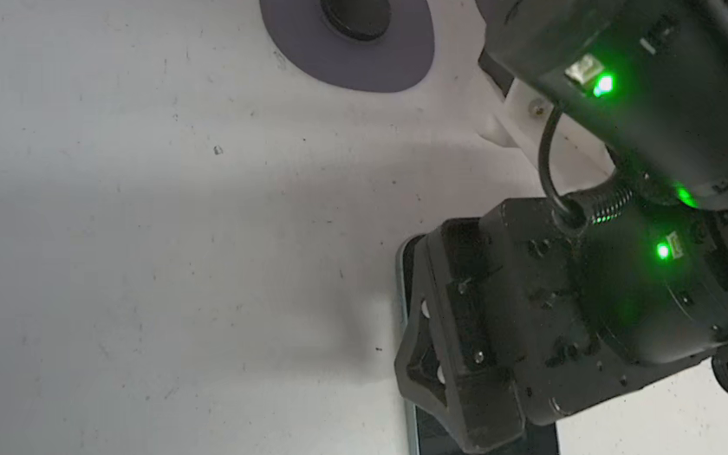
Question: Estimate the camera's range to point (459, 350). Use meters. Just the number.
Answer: 0.179

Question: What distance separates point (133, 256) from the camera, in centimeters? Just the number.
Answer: 25.9

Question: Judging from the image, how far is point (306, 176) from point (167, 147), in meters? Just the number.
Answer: 0.050

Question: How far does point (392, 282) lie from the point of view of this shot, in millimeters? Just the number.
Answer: 284

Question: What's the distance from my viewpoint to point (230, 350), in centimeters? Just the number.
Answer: 25.8

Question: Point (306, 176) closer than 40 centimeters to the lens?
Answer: yes

